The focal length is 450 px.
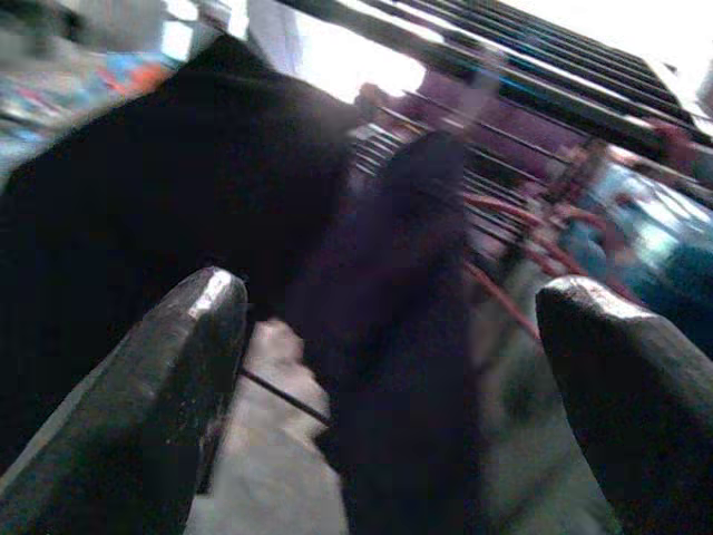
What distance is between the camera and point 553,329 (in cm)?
9.3

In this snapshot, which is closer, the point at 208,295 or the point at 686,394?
the point at 686,394

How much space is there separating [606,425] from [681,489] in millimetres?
15

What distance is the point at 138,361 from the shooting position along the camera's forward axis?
0.208 feet

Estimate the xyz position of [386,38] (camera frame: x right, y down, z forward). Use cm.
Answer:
(2.3, -17.2, 34.9)

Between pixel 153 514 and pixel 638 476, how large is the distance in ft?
0.236

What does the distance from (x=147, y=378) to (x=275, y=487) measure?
3.090ft

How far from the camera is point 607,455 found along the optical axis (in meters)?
0.076

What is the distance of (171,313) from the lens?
74 millimetres

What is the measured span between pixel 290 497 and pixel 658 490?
0.939 metres

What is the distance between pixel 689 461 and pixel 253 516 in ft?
3.031

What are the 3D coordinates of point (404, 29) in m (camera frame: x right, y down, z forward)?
(0.037, -0.176, 0.344)

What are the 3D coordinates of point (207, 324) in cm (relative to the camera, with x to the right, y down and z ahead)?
(-2.5, 1.1, 7.5)

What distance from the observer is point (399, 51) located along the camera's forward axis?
355 millimetres

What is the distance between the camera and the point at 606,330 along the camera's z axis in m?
0.075

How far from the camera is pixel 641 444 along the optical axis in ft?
0.223

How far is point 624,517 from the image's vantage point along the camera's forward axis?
0.074m

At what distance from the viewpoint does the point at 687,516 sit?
62mm

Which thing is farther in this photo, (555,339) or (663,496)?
(555,339)
